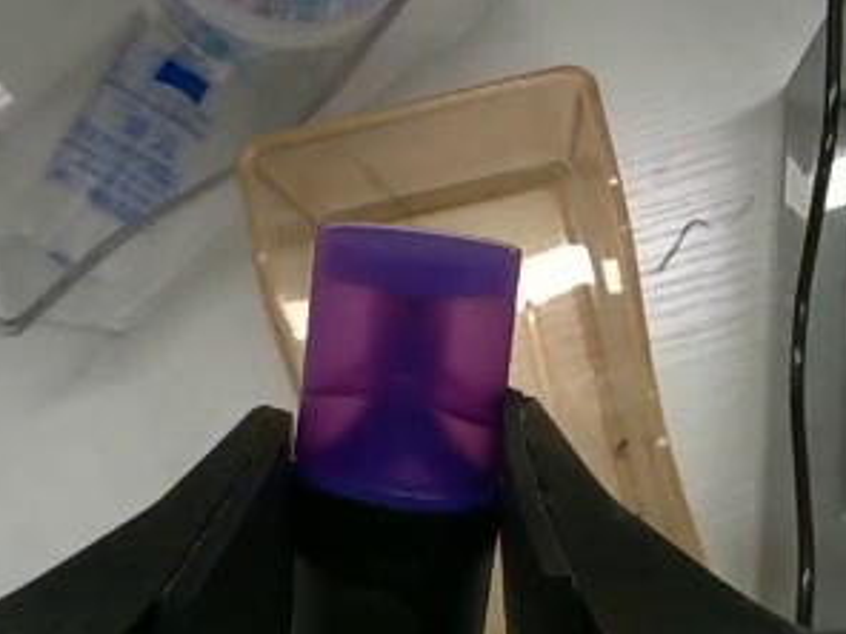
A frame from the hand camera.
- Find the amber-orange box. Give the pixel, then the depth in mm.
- (555, 198), 303 millimetres
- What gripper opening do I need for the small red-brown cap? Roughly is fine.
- can't see any small red-brown cap
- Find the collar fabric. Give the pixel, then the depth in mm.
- no collar fabric in view
